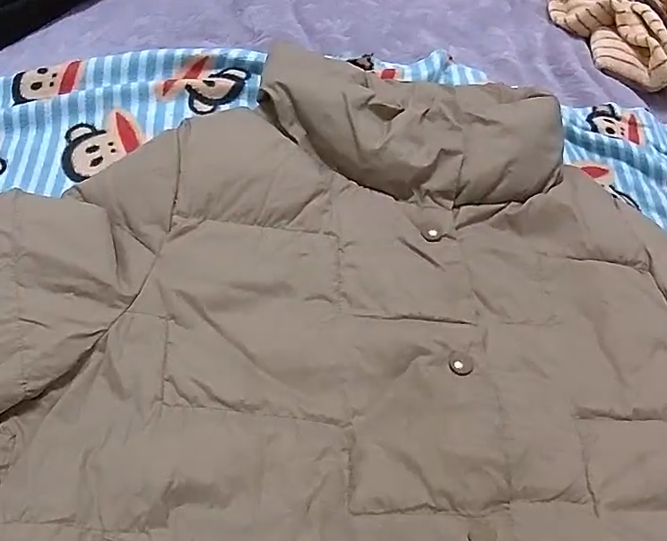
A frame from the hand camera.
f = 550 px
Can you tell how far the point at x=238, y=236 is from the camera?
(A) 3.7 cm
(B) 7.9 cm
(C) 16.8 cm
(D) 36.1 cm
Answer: D
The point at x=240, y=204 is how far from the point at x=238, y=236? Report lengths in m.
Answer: 0.023 m
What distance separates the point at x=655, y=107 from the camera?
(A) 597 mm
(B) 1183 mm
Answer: A
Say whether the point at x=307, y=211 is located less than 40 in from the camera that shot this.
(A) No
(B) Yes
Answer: B
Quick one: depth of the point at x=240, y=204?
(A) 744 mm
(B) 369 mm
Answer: B
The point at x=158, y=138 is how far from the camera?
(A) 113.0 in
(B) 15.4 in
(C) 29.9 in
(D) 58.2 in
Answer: B
